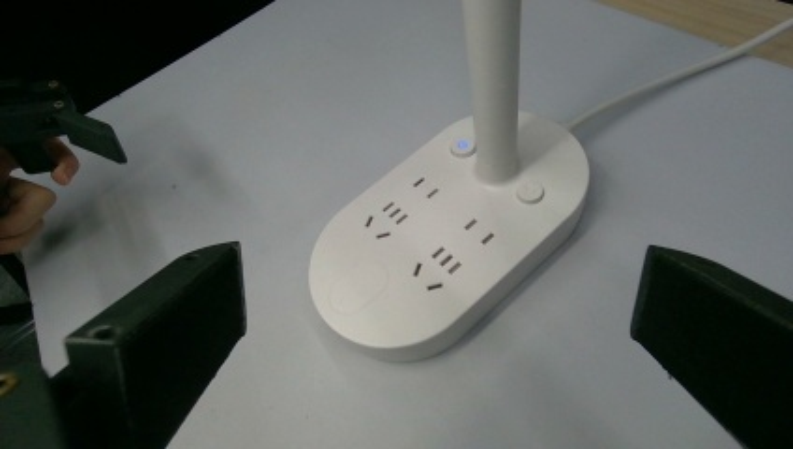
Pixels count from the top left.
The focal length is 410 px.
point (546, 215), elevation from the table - 3cm
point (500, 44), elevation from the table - 12cm
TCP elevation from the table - 13cm
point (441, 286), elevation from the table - 3cm
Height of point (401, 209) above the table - 3cm
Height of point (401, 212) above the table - 3cm
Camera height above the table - 22cm
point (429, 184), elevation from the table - 3cm
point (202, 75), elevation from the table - 0cm
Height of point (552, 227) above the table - 3cm
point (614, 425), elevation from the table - 0cm
